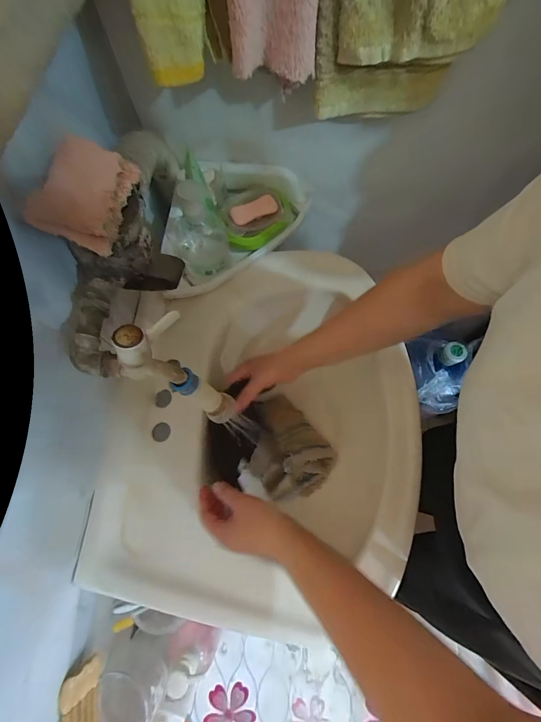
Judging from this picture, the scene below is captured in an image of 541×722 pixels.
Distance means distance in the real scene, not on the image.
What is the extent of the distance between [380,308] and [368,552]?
1.084 ft

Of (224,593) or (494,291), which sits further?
(224,593)

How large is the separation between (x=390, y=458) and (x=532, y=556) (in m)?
0.305

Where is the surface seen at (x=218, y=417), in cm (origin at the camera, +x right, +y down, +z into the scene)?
(-6.8, 7.5, 39.6)

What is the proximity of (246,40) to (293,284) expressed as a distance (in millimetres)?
316

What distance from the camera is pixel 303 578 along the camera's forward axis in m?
0.285

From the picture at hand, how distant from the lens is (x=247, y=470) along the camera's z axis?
1.819 ft

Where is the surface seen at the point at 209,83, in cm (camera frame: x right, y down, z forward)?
(-8.5, -38.4, 41.6)

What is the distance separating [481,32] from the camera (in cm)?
31.6

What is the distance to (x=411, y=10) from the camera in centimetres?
30.5

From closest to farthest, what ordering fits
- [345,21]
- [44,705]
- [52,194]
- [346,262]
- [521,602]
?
[521,602] < [52,194] < [345,21] < [44,705] < [346,262]

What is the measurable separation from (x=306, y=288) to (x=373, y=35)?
32.1cm

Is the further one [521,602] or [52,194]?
[52,194]

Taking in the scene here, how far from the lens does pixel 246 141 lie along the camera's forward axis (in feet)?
1.630

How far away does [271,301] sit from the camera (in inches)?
22.12

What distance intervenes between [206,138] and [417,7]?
0.324 metres

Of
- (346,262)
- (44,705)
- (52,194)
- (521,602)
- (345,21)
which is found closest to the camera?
(521,602)

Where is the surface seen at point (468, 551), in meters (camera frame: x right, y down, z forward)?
(0.151, 0.145, 0.229)

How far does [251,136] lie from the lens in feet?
1.608

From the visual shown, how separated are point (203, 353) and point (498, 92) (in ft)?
2.001

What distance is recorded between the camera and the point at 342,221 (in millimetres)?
631

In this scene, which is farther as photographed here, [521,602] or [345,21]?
[345,21]

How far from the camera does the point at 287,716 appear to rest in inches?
21.83
